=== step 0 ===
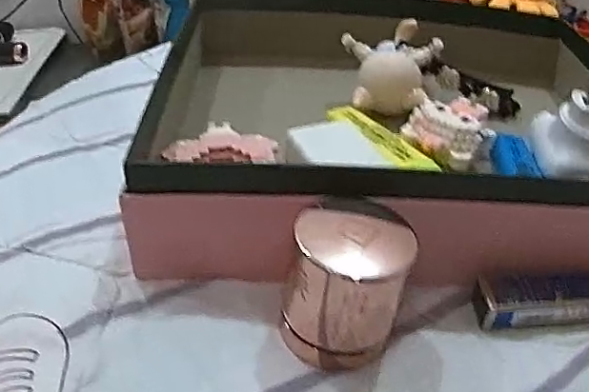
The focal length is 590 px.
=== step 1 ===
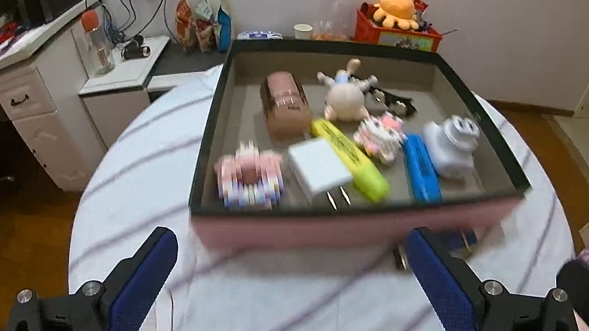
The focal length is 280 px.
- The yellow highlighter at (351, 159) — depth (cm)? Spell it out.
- twenty-four centimetres
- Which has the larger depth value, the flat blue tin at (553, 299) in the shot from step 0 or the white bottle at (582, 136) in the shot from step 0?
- the white bottle
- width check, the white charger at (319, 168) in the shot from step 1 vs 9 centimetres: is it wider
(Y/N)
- N
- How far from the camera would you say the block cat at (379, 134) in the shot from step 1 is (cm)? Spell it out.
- twenty-five centimetres
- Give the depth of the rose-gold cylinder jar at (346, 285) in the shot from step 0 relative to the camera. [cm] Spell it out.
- twenty centimetres
